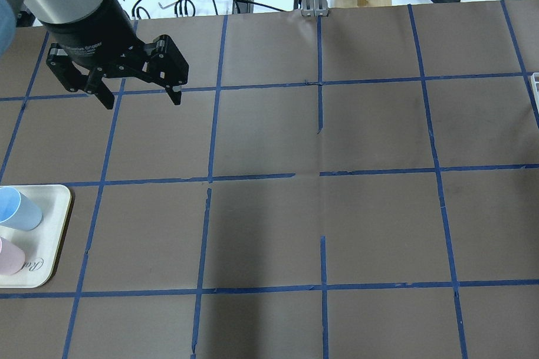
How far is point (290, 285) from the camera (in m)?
0.791
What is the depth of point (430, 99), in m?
0.946
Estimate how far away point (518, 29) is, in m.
1.019
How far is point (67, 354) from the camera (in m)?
0.762
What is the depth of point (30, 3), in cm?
36.7
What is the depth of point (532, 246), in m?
0.797
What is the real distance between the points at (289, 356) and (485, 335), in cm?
35.3
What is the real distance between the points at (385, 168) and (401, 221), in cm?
12.0
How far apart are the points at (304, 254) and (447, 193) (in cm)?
32.0
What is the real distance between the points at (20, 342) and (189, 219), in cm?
37.5
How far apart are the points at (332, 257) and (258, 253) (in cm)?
14.7
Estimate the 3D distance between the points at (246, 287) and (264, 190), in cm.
20.5
